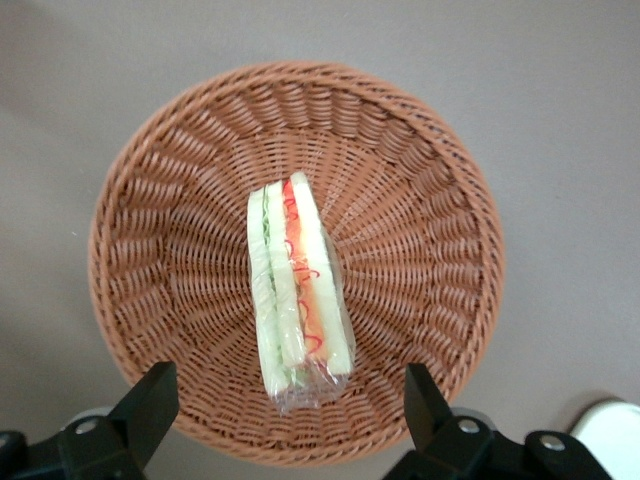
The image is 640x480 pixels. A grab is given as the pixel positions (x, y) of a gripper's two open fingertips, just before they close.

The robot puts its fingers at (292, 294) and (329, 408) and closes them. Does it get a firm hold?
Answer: No

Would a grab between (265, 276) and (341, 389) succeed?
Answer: No

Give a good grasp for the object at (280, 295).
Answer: [[237, 297], [349, 265]]

